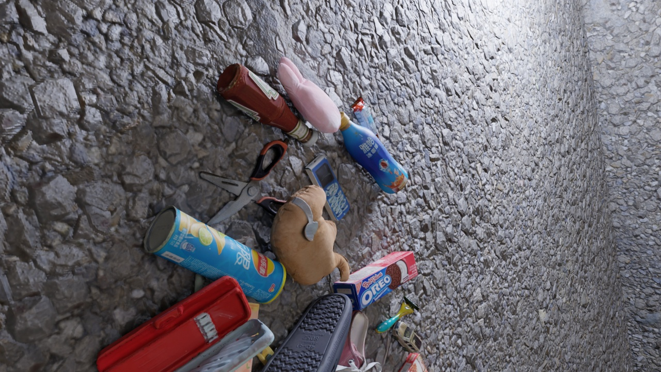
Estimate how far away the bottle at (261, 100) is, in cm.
79.4
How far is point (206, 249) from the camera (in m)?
0.662
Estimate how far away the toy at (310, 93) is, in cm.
83.7
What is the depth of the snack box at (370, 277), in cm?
96.8
